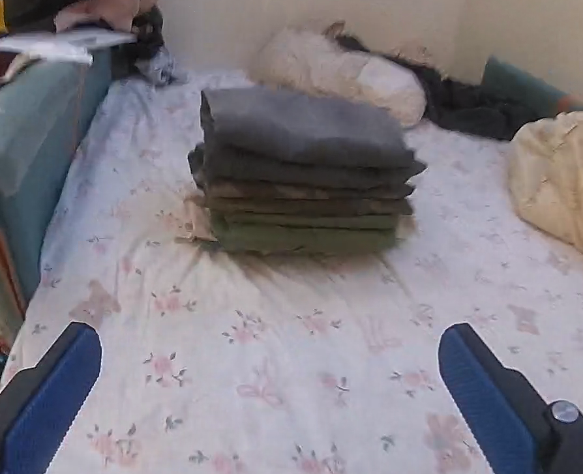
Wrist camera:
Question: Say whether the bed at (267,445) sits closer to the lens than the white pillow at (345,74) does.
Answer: yes

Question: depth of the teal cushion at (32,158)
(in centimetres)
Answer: About 39.4 cm from the camera.

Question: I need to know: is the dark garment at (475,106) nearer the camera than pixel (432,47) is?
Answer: yes

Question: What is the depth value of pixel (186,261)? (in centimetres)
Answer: Maybe 51.4 cm.

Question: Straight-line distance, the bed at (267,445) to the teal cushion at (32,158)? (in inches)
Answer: I'd say 16.0 in.

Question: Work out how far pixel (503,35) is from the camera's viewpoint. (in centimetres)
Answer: Estimated at 136.9 cm.

